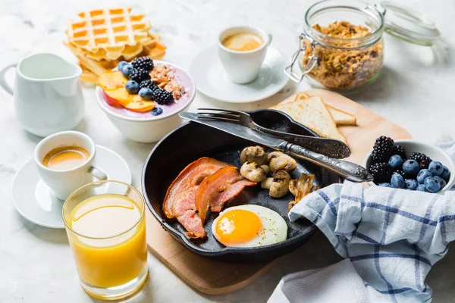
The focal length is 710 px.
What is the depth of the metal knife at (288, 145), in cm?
76.5
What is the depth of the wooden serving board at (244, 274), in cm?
71.8
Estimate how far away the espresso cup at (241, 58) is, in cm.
95.6
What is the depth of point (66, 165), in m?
0.77
